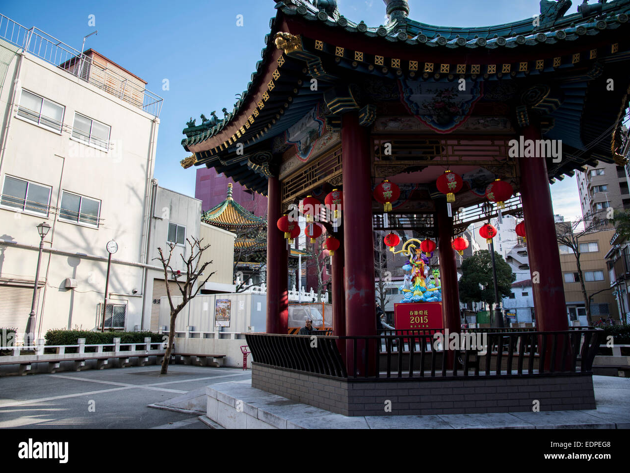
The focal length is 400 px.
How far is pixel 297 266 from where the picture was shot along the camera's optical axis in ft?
159

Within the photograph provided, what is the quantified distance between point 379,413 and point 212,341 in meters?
17.8

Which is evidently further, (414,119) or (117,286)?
(117,286)

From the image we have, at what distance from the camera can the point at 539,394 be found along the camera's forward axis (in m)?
6.11

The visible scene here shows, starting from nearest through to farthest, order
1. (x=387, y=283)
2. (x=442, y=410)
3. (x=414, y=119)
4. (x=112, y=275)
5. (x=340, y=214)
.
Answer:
(x=442, y=410)
(x=414, y=119)
(x=340, y=214)
(x=112, y=275)
(x=387, y=283)

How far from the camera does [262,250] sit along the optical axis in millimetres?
41837

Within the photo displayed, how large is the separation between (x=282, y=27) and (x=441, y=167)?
16.1 ft

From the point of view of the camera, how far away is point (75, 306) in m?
20.9

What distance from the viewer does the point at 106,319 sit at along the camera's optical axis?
2256cm

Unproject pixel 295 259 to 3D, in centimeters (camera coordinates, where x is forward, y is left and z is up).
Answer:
(4494, 221, -263)

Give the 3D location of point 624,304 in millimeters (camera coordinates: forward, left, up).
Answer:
(39349, -30720, -6705)

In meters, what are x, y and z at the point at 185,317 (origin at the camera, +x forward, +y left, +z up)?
(25.08, 8.20, -5.09)

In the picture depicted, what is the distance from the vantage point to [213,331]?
76.5ft

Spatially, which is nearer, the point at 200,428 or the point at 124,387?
the point at 200,428

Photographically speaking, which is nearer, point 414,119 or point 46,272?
point 414,119

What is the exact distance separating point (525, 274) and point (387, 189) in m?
62.8

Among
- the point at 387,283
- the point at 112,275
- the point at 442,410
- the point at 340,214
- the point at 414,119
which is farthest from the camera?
the point at 387,283

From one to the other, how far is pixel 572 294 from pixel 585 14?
5259 centimetres

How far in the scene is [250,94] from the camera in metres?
7.61

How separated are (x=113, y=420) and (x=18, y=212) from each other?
15.1 m

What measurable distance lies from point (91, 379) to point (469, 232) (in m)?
49.7

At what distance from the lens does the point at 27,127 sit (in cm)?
1964

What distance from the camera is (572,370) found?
20.8 ft
